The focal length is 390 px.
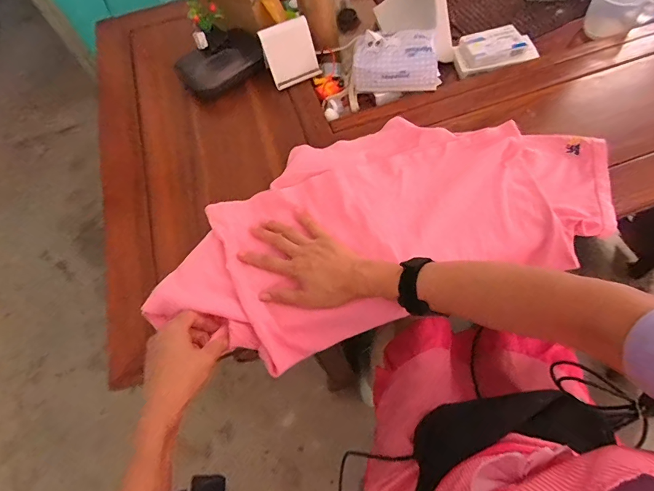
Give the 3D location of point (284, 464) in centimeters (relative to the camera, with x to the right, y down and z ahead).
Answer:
(-11.8, 62.8, 112.7)

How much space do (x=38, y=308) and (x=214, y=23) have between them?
1.206 metres

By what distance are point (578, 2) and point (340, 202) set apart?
0.709 m

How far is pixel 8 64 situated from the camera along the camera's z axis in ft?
6.450

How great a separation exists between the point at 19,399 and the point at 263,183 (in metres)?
1.170

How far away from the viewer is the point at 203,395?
1219mm

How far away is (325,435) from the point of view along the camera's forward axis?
3.642ft

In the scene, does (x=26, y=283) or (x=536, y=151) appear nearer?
(x=536, y=151)

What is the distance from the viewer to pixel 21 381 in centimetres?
126.1

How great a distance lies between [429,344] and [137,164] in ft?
1.849

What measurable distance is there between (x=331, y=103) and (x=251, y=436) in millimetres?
976

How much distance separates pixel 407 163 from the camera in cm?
58.2

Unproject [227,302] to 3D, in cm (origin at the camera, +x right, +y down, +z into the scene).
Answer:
(-12.2, 7.1, 49.4)

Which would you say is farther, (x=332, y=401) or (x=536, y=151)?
(x=332, y=401)

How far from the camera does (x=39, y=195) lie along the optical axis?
5.186 ft

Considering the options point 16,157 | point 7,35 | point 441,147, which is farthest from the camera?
point 7,35

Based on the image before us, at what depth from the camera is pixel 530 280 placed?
1.170 ft

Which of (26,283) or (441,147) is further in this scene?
(26,283)

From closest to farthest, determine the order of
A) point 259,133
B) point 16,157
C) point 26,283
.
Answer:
point 259,133 → point 26,283 → point 16,157

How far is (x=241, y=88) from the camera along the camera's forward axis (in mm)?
700

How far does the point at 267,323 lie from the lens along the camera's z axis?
0.494 m

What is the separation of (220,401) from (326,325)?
2.747 ft

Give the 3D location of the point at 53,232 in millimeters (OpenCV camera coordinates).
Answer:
(-999, -48, 1501)
